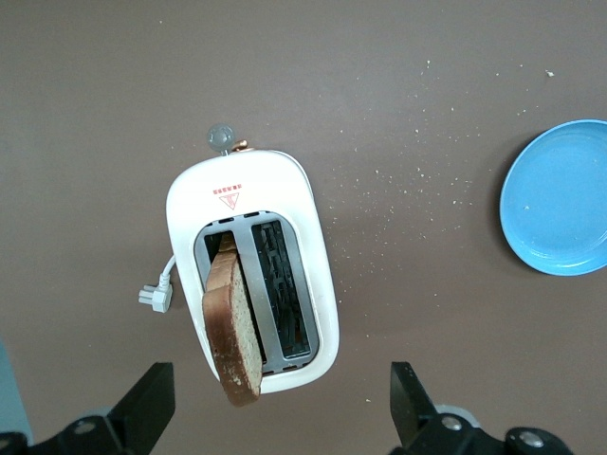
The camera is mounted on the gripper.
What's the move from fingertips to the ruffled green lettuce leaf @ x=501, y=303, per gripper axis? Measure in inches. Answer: not in view
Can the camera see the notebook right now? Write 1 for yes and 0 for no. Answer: 0
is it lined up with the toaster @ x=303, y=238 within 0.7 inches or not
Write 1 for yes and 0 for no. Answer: 0
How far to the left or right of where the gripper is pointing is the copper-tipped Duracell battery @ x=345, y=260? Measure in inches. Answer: no copper-tipped Duracell battery in this image
